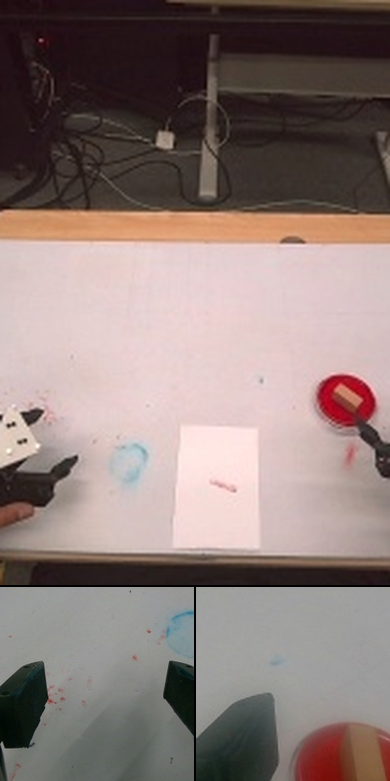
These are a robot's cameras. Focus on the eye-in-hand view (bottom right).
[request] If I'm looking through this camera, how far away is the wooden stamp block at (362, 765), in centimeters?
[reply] 15.6 cm
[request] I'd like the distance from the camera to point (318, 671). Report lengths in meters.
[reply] 0.262 m
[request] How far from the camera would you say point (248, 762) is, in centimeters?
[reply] 8.3 cm
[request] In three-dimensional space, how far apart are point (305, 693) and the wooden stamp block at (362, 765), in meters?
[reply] 0.094 m
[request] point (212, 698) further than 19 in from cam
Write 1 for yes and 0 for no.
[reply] 0
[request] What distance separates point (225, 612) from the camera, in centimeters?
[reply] 29.3 cm
